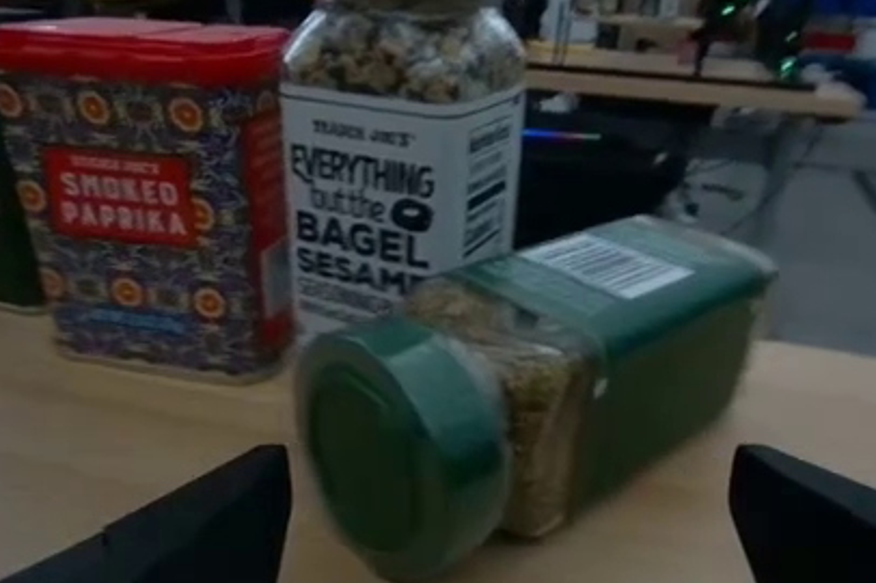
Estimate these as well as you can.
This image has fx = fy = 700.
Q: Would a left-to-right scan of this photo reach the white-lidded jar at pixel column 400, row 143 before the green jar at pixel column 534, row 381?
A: yes
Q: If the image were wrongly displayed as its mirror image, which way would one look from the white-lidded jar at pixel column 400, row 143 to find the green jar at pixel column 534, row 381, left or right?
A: left
